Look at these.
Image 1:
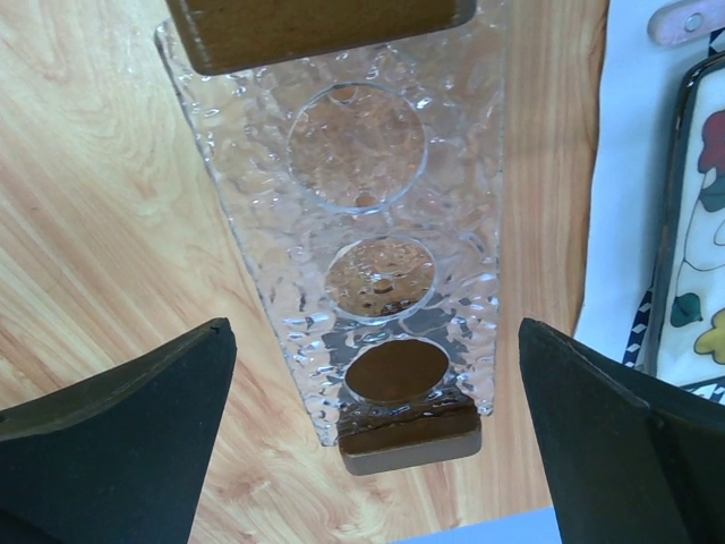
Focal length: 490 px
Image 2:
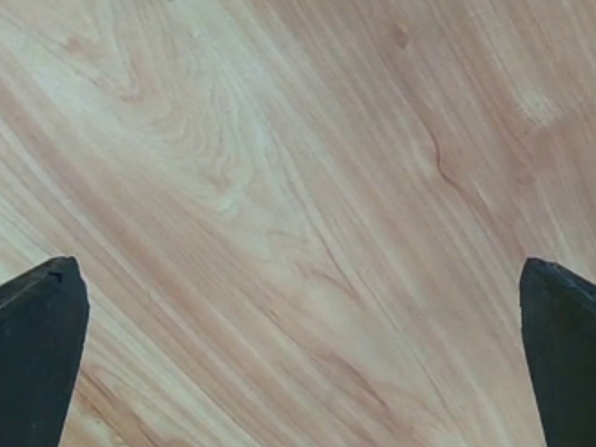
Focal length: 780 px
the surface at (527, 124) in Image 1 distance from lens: 19.5 centimeters
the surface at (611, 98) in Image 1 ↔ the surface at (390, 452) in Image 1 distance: 16.7 centimeters
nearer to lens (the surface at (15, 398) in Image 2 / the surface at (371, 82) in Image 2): The surface at (15, 398) in Image 2
